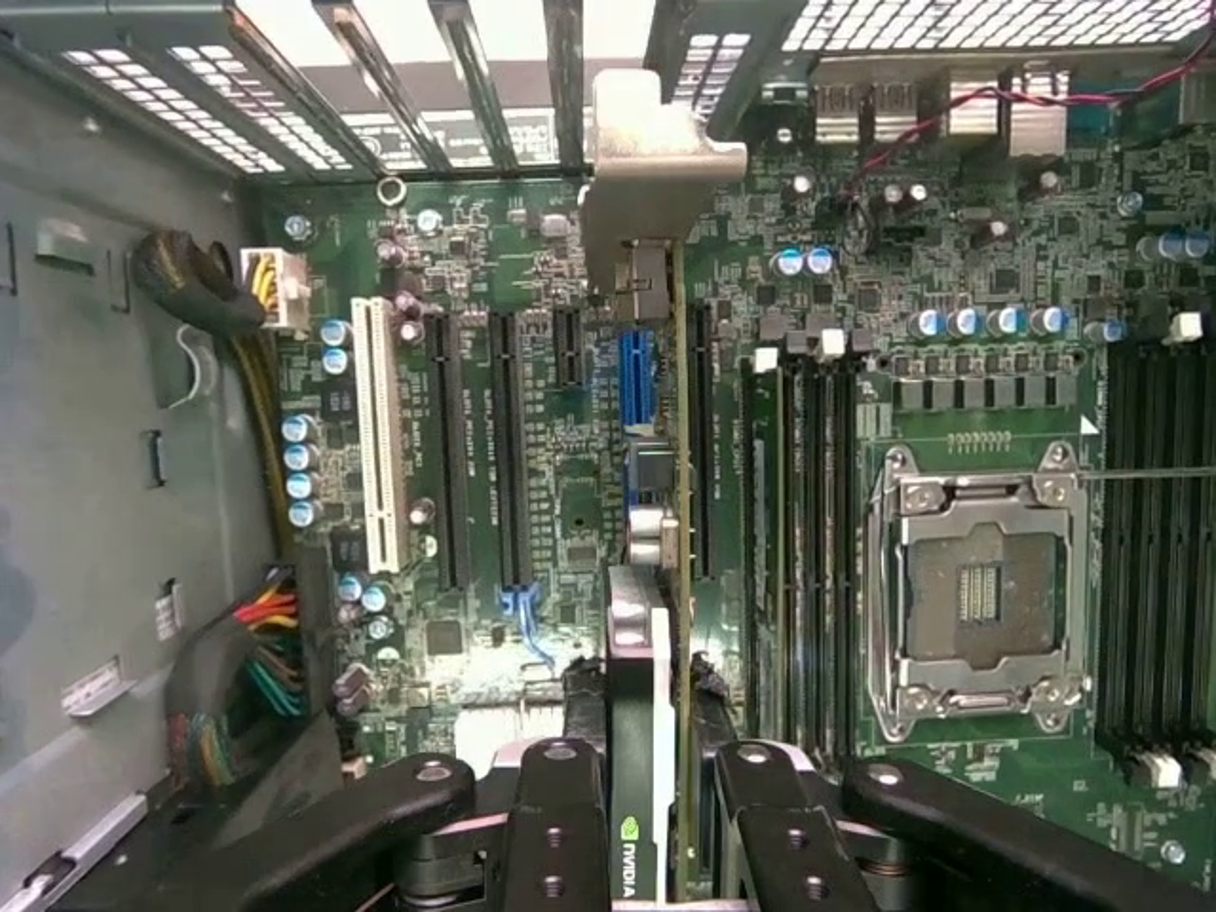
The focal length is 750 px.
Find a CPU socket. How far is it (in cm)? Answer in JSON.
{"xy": [973, 555], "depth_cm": 25.1}
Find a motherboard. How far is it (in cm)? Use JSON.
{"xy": [952, 371], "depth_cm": 24.7}
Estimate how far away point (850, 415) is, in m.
0.244
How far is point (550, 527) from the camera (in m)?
0.249
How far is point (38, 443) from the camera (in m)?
0.147
